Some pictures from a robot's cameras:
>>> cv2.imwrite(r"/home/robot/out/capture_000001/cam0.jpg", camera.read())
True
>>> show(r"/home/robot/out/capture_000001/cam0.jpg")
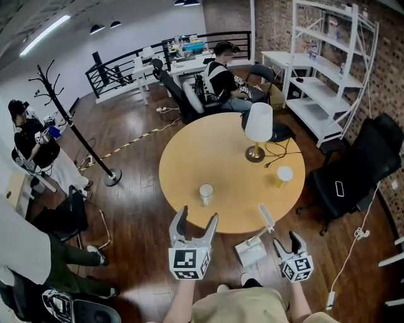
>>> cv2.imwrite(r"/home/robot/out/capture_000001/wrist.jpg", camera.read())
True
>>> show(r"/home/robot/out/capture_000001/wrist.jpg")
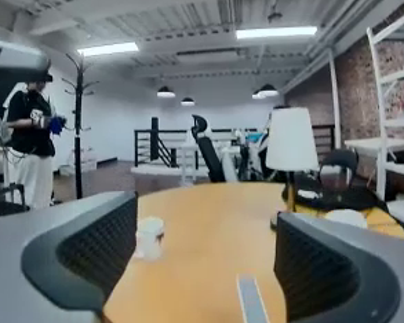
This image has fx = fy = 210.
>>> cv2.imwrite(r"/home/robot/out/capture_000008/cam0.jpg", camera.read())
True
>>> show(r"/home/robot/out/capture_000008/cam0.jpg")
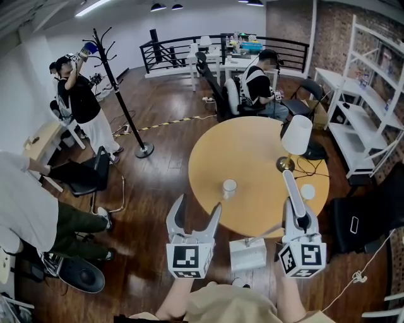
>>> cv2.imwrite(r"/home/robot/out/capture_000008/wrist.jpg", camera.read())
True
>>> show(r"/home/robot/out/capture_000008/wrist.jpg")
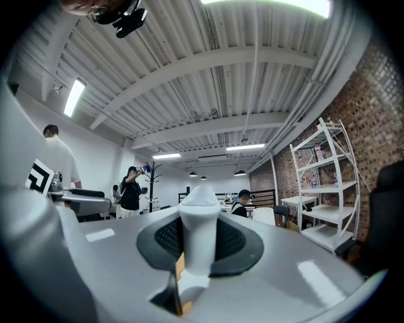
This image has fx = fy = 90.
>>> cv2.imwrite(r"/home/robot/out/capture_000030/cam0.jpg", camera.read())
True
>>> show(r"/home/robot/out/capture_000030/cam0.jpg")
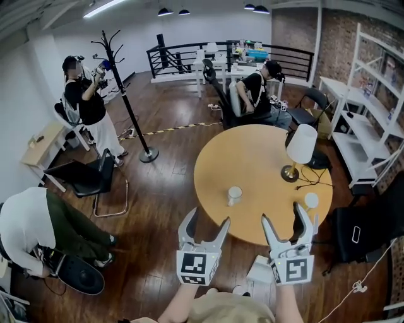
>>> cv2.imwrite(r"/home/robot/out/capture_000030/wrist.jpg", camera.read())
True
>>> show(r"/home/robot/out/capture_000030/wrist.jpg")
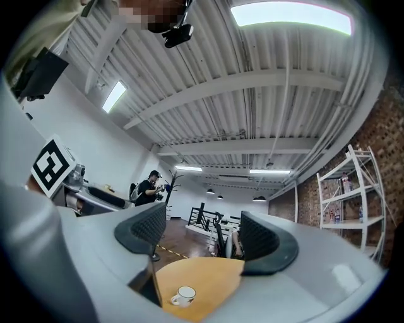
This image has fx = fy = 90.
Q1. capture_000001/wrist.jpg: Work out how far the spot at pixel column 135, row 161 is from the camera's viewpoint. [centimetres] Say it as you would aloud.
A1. four hundred seventy-one centimetres

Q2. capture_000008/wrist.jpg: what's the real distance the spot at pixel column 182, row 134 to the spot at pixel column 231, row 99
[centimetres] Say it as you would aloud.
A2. one hundred fifty-one centimetres

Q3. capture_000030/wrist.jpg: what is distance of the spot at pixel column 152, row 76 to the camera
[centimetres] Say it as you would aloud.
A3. one hundred thirty centimetres

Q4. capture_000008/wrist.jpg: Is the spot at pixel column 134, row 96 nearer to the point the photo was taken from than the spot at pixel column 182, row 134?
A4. yep

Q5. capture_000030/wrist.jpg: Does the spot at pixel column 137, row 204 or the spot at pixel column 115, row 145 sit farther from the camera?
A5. the spot at pixel column 115, row 145

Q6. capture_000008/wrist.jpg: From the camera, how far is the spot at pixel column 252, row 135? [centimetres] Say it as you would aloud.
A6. three hundred nine centimetres

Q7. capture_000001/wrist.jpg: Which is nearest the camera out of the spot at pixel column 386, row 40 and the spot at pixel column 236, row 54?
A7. the spot at pixel column 386, row 40

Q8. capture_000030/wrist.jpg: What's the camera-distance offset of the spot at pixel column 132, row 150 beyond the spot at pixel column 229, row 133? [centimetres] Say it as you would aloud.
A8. sixty centimetres

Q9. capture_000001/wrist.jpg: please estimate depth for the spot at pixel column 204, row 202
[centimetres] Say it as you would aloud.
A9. ninety-three centimetres

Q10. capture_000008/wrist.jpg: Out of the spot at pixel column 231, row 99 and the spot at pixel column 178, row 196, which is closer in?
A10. the spot at pixel column 231, row 99

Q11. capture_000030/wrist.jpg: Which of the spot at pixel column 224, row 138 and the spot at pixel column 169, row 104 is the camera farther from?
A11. the spot at pixel column 224, row 138

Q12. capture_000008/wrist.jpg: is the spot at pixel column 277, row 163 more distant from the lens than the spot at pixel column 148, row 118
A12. yep

